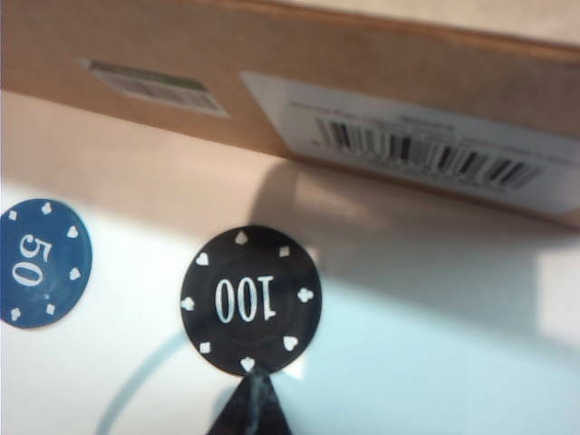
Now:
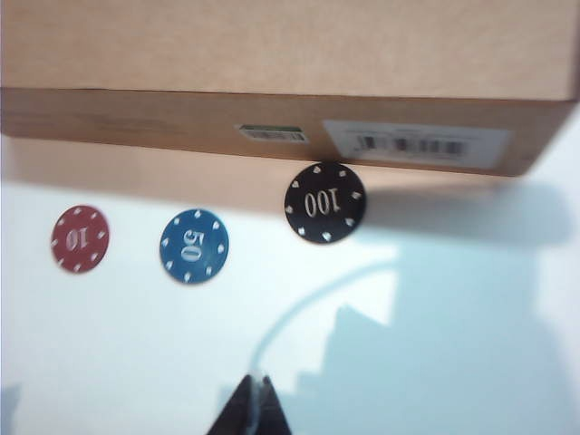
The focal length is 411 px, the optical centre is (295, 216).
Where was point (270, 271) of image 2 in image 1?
[150, 324]
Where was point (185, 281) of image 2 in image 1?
[12, 319]
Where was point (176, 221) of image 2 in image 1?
[12, 215]
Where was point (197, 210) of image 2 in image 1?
[46, 202]
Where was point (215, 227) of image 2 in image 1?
[71, 235]
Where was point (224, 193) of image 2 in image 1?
[93, 181]
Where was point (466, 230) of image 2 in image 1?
[486, 310]
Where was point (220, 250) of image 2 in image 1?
[74, 277]
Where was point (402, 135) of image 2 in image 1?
[408, 130]
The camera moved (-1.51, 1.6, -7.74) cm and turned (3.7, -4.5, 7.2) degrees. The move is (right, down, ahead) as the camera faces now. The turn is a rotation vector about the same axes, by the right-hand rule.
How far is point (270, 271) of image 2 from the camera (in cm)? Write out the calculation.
Same point in image 1: (150, 324)
Lens distortion: small
Corrected for the turn = (150, 324) rotated by (-3.7, 4.5, -7.2) degrees = (199, 365)
Shift in y = 365 − 271 = 94 px
Pixels from centre = 365 − 216 = 149 px
Depth = (focal length × move down − pixels from centre × move ahead) / shift = (411 × 1.6 − 149 × (-7.74)) / 94 = (657.6 − (-1153.26)) / 94 = 1810.86 / 94 = 19.3 cm
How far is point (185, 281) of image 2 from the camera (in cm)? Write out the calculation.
Same point in image 1: (12, 319)
Lens distortion: small
Corrected for the turn = (12, 319) rotated by (-3.7, 4.5, -7.2) degrees = (68, 374)
Shift in x = 68 − 185 = -117 px
Pixels from centre = 68 − 295 = -227 px
Depth = (focal length × move right − pixels from centre × move ahead) / shift = (411 × (-1.51) − (-227) × (-7.74)) / (-117) = (-620.61 − 1756.98) / (-117) = -2377.59 / (-117) = 20.3 cm
